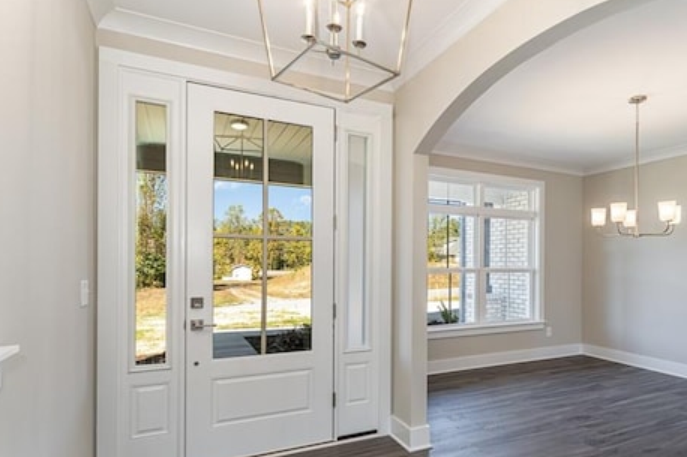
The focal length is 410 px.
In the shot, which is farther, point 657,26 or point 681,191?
point 681,191

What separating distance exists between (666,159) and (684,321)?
2.00m

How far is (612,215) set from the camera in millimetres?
3688

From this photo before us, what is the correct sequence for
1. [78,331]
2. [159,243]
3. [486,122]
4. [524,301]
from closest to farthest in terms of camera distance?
[78,331], [159,243], [486,122], [524,301]

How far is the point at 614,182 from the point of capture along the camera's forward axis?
5.31 meters

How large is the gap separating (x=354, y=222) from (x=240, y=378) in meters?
1.36

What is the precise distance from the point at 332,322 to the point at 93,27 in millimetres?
2302

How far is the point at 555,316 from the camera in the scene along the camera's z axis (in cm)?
541

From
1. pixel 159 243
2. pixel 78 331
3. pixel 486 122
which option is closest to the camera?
pixel 78 331

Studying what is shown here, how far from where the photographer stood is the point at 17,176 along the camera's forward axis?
4.73 ft

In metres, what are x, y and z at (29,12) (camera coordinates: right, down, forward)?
(-1.06, -0.73, 1.58)

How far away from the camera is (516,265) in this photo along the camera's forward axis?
544cm

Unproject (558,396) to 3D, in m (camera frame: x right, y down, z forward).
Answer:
(2.20, 1.71, 3.79)

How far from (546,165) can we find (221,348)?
485cm

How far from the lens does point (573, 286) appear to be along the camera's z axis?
5582 mm

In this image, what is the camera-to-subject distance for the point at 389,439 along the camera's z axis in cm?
293

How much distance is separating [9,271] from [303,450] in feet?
7.03

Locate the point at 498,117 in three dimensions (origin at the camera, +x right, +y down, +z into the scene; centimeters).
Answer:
(154, -108, 393)

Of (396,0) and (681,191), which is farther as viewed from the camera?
(681,191)

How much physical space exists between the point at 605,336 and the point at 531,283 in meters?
1.27

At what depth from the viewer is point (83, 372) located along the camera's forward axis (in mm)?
2258

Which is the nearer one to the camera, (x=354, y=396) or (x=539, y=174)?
(x=354, y=396)

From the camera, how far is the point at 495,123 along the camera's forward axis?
4102mm
